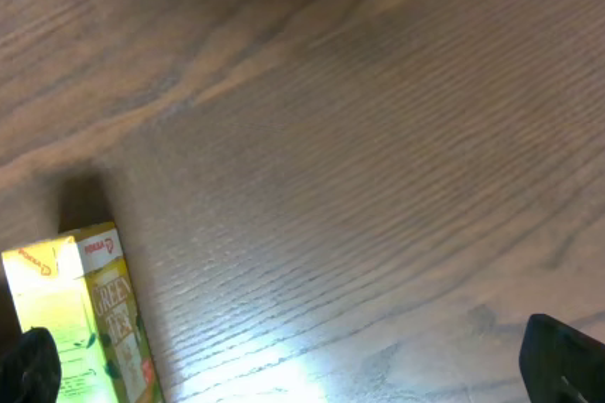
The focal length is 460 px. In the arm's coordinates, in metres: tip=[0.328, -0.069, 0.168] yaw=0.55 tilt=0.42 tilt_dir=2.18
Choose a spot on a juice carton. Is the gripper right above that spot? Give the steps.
Juice carton: pixel (68, 279)
Where the gripper would land: (289, 250)
Gap right in the picture ≈ -0.107 m
Gap up in the picture ≈ -0.007 m
Picture right, in the arm's axes = (cos(yaw), sin(yaw)) = (cos(0.55), sin(0.55)) = (0.853, 0.523)
Picture up, in the arm's axes = (-sin(yaw), cos(yaw)) = (-0.523, 0.853)
Move = gap right × picture right + gap up × picture up = -0.107 × (0.853, 0.523) + (-0.007) × (-0.523, 0.853) = (-0.088, -0.062) m
Target = tip + move = (0.328, -0.069) + (-0.088, -0.062) = (0.240, -0.131) m
Distance to move = √((-0.088)² + (-0.062)²) = 0.108 m
Lined up (within 0.02 m)? 0.108 ≥ 0.02, so no
